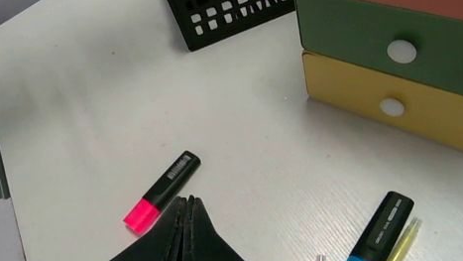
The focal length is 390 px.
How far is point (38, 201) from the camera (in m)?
0.478
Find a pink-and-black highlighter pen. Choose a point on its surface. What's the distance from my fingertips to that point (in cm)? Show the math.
Where the fingertips would meet: at (188, 207), depth ≈ 14.9 cm
Pink-and-black highlighter pen: at (141, 217), depth ≈ 40.9 cm
Ahead = object depth − fingertip depth = 40.9 − 14.9 = 26.0 cm
Right of the fingertips ≈ -6.0 cm
Down from the fingertips ≈ 4.0 cm
Distance = √(ahead² + right² + down²) = √(26.0² + (-6.0)² + 4.0²) = 27.0 cm
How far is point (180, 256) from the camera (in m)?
0.090
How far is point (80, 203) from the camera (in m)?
0.458
